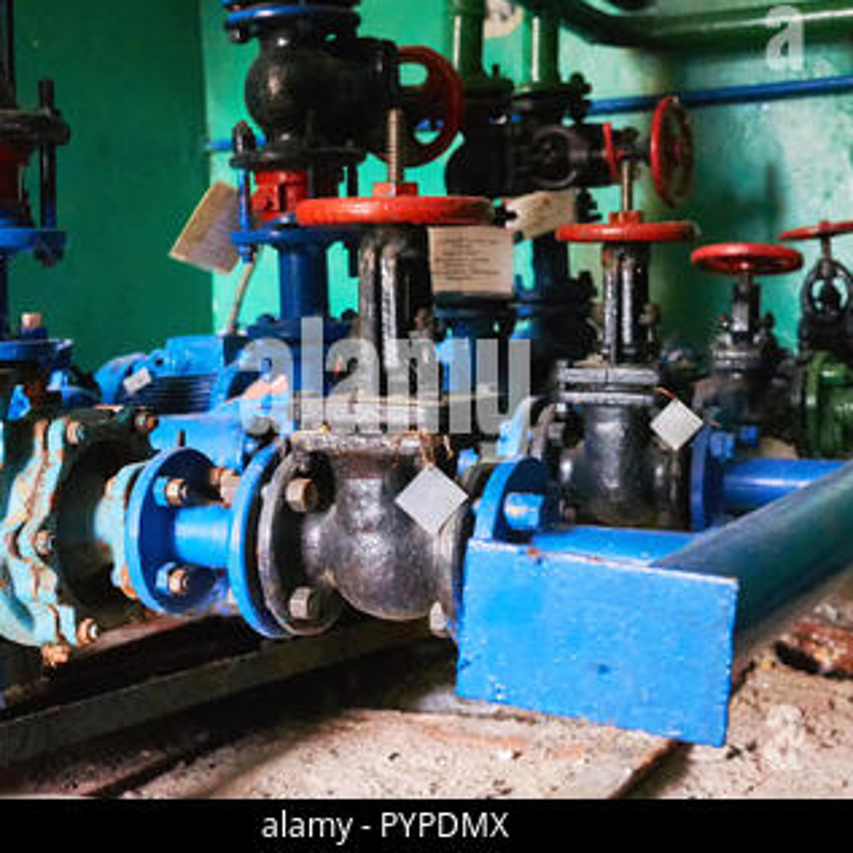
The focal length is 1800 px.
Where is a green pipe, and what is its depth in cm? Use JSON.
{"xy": [542, 52], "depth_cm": 391.5}
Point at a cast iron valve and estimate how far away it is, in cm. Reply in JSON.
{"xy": [746, 337], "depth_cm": 339.1}
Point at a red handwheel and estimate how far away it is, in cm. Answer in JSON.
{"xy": [396, 208], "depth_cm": 212.3}
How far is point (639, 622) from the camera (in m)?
1.688
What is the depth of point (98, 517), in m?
2.299
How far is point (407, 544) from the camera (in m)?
2.090
